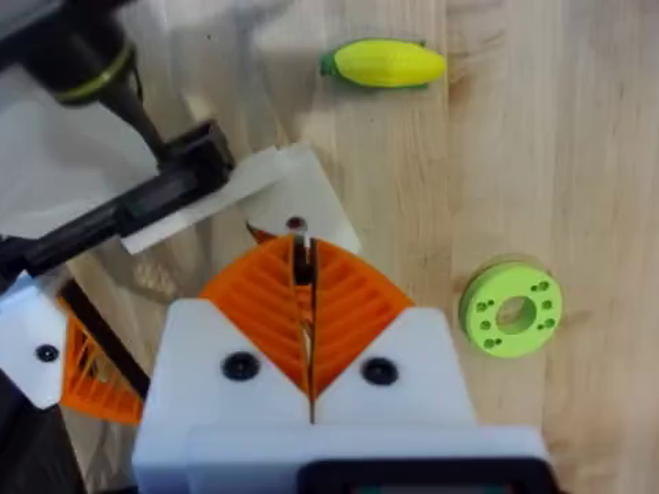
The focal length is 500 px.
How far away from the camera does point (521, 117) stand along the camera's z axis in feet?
1.350

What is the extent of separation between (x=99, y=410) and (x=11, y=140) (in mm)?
175

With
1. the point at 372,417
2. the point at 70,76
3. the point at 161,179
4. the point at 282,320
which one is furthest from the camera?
the point at 161,179

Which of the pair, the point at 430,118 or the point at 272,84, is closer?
the point at 272,84

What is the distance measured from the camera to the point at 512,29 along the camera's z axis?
38.7cm

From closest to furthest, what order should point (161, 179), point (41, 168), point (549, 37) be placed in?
point (41, 168), point (161, 179), point (549, 37)

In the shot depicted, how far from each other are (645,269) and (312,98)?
1.144ft

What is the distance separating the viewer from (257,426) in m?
0.117

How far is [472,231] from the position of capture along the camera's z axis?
0.439 meters

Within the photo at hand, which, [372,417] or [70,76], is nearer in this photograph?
[70,76]

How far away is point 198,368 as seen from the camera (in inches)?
5.35

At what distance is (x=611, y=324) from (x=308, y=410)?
0.462m

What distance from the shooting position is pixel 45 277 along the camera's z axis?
223 millimetres

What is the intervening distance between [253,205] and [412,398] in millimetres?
118

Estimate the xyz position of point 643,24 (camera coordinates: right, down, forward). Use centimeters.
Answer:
(24.4, -17.5, 40.3)

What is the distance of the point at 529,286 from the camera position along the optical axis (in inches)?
17.43

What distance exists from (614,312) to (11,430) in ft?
1.675

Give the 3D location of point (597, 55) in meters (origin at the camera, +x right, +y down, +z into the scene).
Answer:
(0.211, -0.151, 0.405)

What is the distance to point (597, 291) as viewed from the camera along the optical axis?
48.1 cm

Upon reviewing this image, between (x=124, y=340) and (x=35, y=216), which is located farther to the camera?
(x=124, y=340)

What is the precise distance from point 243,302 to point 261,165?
64 mm

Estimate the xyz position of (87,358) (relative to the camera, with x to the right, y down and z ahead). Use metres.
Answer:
(-0.124, 0.057, 0.252)

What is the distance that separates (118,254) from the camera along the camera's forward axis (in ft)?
1.294
